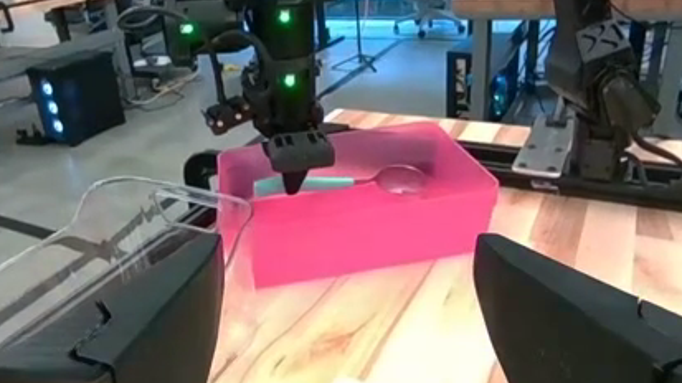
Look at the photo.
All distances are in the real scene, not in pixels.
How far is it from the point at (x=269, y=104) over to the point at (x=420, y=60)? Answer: About 3553 millimeters.
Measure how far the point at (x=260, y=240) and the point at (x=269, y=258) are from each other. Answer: About 22 millimeters.
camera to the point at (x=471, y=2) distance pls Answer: About 1806 millimeters.
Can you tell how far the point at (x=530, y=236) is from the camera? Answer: About 526 millimeters.
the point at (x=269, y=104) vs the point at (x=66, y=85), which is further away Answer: The point at (x=66, y=85).
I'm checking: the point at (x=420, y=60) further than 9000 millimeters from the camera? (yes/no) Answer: No.
